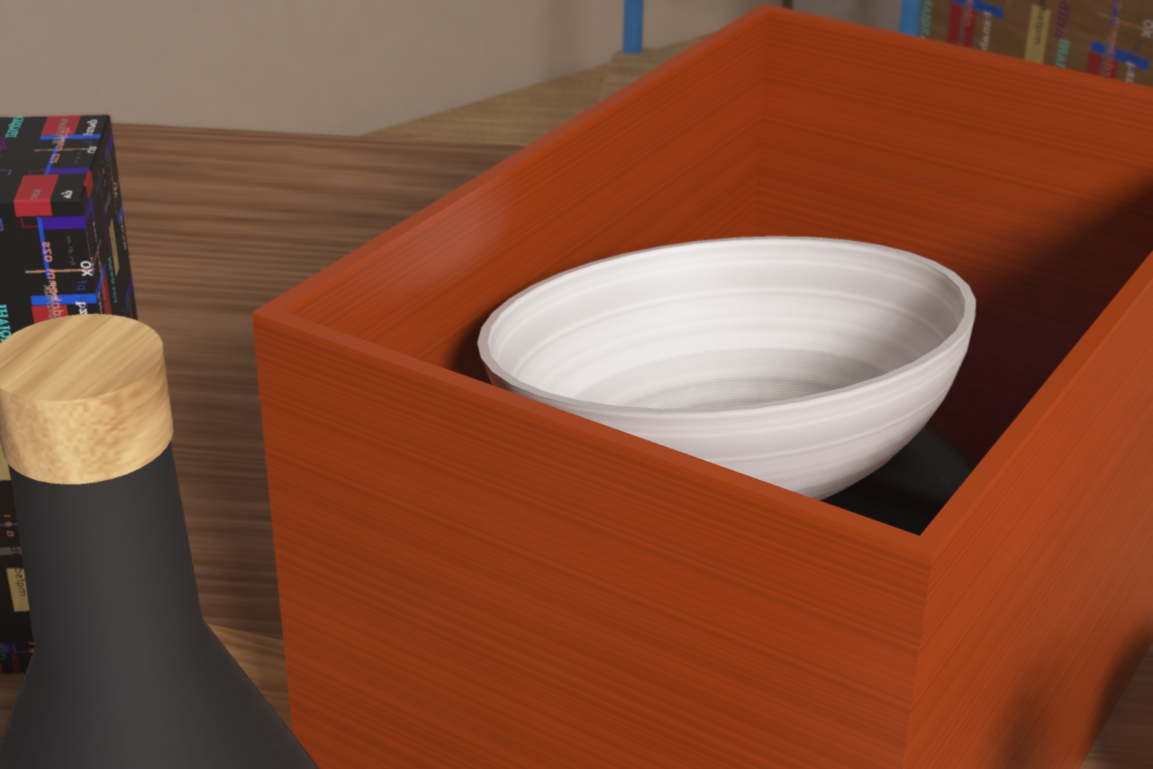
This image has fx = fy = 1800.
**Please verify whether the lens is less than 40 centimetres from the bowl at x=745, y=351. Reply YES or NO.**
NO

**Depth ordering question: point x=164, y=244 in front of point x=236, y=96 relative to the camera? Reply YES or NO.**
YES

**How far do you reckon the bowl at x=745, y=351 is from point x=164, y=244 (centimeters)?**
50.4

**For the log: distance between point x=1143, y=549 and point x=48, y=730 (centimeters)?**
42.3

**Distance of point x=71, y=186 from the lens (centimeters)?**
60.3

